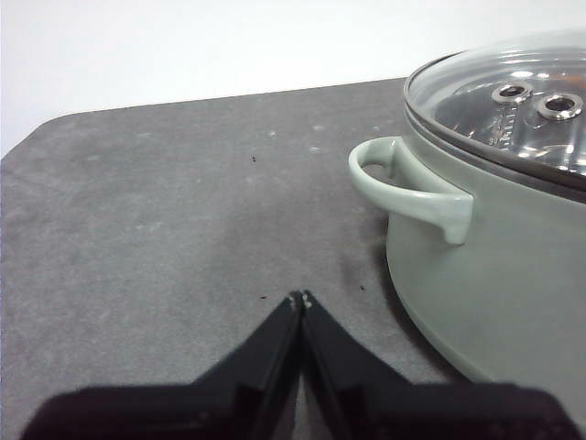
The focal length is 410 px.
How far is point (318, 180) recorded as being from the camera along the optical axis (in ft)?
1.50

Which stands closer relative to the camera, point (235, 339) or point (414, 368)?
point (414, 368)

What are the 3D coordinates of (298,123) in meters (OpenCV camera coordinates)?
(-0.001, -0.142, 0.605)

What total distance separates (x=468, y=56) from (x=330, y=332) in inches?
9.86

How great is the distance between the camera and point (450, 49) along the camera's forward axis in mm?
743

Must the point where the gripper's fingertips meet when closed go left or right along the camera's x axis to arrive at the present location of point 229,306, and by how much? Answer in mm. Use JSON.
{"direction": "left", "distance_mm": 51}

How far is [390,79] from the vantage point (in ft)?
2.47

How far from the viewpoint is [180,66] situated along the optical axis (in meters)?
0.71

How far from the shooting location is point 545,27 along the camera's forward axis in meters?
0.74

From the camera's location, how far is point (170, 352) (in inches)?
10.74

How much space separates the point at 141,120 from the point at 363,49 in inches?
15.53

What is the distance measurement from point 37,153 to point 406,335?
565 millimetres

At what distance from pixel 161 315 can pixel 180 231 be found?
0.354ft

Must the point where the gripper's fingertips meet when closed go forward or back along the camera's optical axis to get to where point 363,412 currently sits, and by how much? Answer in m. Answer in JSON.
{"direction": "back", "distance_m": 0.079}

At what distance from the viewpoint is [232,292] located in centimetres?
31.6

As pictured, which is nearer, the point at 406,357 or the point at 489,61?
the point at 406,357

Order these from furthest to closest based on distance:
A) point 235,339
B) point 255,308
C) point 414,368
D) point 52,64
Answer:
point 52,64
point 255,308
point 235,339
point 414,368

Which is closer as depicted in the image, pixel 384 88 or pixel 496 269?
pixel 496 269

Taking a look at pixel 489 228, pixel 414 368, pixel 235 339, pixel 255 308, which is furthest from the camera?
pixel 255 308

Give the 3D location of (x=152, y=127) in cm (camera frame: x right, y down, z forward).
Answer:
(-22.5, -14.1, 63.7)

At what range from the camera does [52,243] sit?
1.280 feet

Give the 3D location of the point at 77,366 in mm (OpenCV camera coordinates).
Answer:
(-143, 94, 270)

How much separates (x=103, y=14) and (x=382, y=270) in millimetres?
621

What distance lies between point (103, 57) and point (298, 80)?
1.078 feet

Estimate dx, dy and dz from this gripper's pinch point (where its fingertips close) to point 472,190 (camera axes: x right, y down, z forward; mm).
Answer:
(72, -40, 43)

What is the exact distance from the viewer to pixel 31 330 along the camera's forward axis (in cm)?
29.9

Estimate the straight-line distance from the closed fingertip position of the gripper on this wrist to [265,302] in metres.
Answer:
0.18
